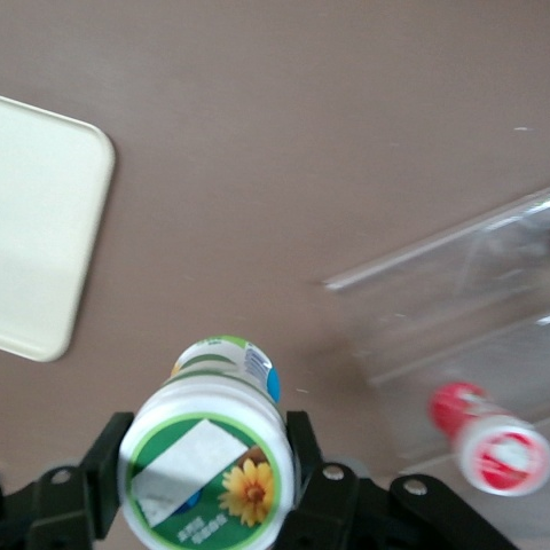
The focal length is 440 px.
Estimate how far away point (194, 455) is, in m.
0.127
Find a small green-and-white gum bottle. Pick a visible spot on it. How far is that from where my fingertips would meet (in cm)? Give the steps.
Where the fingertips would meet: pixel (211, 427), depth ≈ 15.5 cm
Small green-and-white gum bottle: pixel (207, 458), depth ≈ 12.7 cm
Forward = object depth - fingertip depth = 12.7 - 15.5 = -2.8 cm
Right of the fingertips ≈ 0.1 cm
Down from the fingertips ≈ 0.0 cm
Total distance = sqrt(forward^2 + right^2 + down^2) = sqrt((-2.8)^2 + 0.1^2 + 0.0^2) = 2.8 cm
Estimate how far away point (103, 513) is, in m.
0.114
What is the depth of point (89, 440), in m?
0.517
